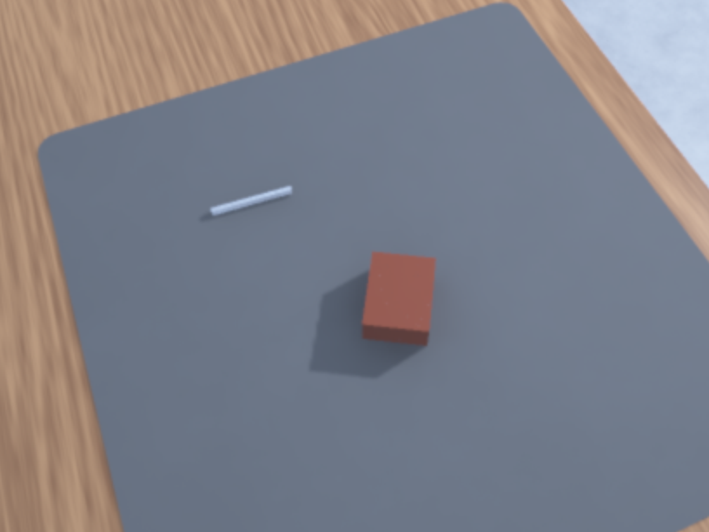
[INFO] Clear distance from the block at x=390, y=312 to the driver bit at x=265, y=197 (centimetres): 5.8
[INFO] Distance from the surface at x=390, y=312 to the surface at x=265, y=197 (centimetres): 9.3
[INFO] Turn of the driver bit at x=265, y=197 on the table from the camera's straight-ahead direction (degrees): 74
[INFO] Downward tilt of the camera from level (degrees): 60
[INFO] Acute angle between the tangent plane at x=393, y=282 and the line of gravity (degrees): 90
